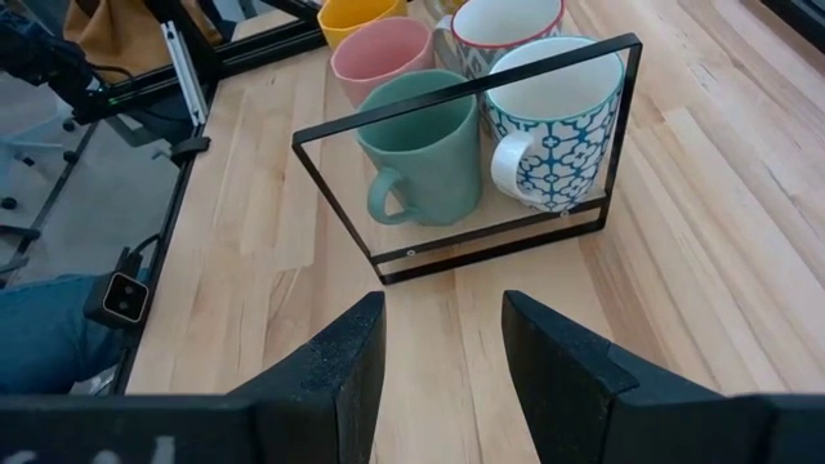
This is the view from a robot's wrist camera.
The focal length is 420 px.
Shifting the gripper to the camera's left: is that moving closer to the red-rimmed white mug near <491, 26>?
1. yes 2. no
2
Hand placement for shoving the red-rimmed white mug near <491, 26> away from the gripper: left or right side of it, from the camera's view?
1. left 2. right
1
Stitching this image onto the left end of a panorama, would the blue-patterned white mug near <551, 110> sit nearer the stitch line than the far edge?
1. yes 2. no
1
Which half of a mirrored copy of this photo contains the blue-patterned white mug near <551, 110>, left or right?
1. right 2. left
2
